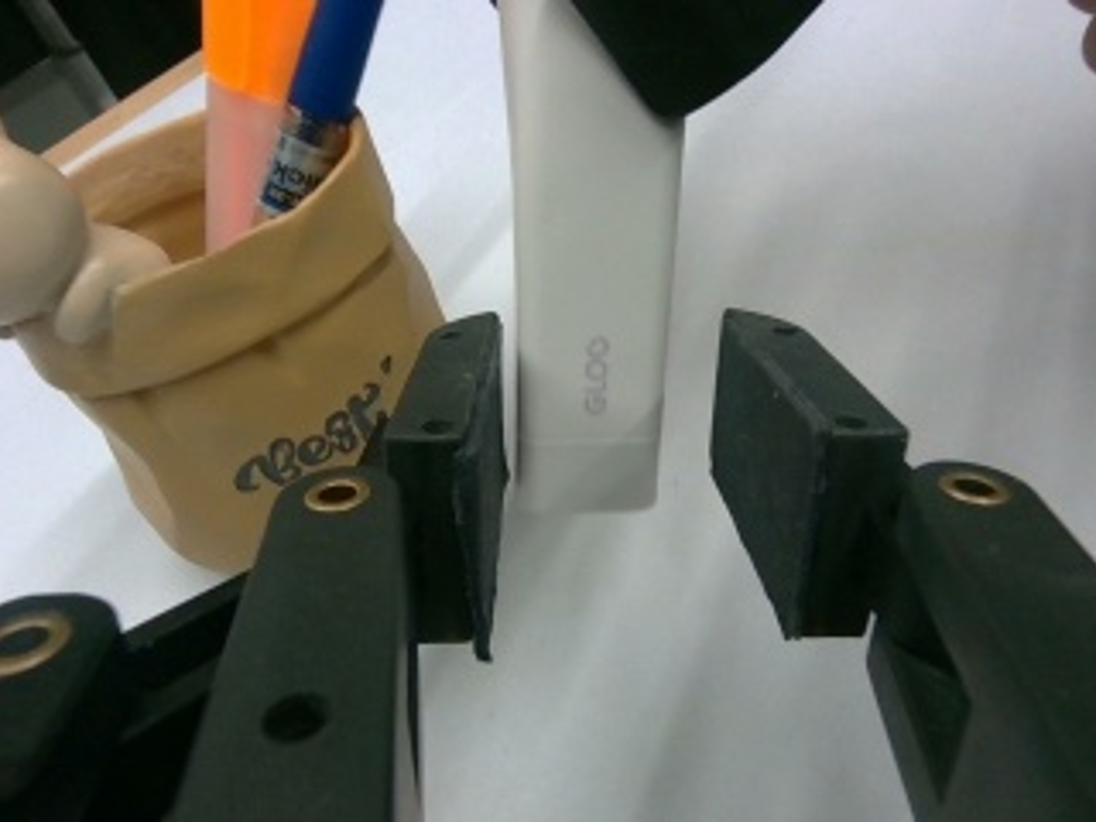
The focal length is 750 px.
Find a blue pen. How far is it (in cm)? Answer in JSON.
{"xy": [309, 152], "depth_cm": 14.0}
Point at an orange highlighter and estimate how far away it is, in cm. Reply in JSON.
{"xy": [241, 118], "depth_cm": 14.5}
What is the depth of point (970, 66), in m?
0.253
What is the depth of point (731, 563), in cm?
15.1
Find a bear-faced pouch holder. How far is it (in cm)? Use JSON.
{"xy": [238, 381], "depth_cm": 13.6}
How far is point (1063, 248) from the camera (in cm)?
18.8
